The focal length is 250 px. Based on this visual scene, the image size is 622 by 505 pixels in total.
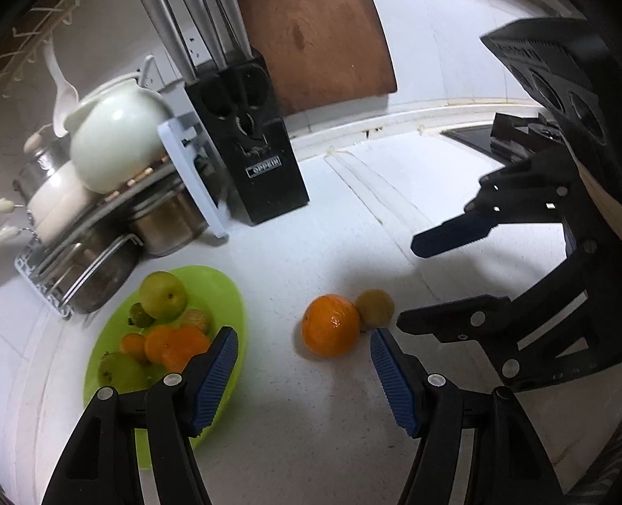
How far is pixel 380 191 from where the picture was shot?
1.009 feet

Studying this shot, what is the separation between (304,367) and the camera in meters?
0.162

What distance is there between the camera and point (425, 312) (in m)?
0.109

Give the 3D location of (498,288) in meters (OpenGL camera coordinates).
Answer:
(0.152, -0.027, -0.160)

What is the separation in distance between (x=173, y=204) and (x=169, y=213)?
0.015 m

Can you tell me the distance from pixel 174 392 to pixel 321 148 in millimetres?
470

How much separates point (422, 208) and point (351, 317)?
17.2cm

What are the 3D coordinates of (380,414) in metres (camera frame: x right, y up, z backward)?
(0.043, -0.097, -0.124)

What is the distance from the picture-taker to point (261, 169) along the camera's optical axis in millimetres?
286

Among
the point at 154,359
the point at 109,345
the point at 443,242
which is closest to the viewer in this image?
the point at 443,242

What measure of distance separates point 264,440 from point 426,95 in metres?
0.633

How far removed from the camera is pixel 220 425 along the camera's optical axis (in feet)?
0.455

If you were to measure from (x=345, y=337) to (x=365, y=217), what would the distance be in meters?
0.162

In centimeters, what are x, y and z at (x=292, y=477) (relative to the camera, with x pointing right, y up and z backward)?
(-1.0, -13.4, -10.4)

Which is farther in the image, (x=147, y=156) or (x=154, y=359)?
(x=147, y=156)

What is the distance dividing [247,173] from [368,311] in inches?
8.50

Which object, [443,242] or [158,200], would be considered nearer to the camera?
[443,242]

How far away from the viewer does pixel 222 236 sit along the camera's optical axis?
0.297 meters

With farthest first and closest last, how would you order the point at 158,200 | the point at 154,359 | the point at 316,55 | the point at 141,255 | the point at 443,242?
1. the point at 141,255
2. the point at 316,55
3. the point at 158,200
4. the point at 154,359
5. the point at 443,242

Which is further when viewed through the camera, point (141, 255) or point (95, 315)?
point (141, 255)

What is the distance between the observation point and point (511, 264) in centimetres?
17.1

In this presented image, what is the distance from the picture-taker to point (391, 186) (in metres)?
0.309

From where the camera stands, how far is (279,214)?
322 millimetres
